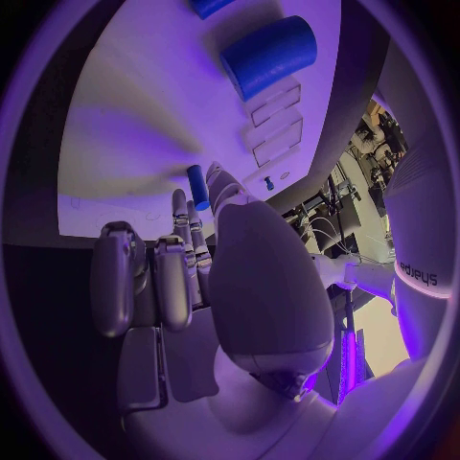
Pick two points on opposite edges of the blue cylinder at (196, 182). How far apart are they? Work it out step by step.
Real size ≈ 4.5 cm
Edge pixels: (193, 166), (203, 209)
Size in the image = sqrt((203 - 193)^2 + (209 - 166)^2) = 44 px
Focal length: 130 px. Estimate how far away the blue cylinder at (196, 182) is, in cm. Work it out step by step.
Depth = focal length * real size / size in the image = 130 * 4.5 / 44 = 13.3 cm
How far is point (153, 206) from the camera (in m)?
0.177
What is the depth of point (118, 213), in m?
0.149
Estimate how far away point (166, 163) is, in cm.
12.7
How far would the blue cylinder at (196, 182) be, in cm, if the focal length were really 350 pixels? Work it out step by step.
Depth = focal length * real size / size in the image = 350 * 4.5 / 44 = 35.8 cm
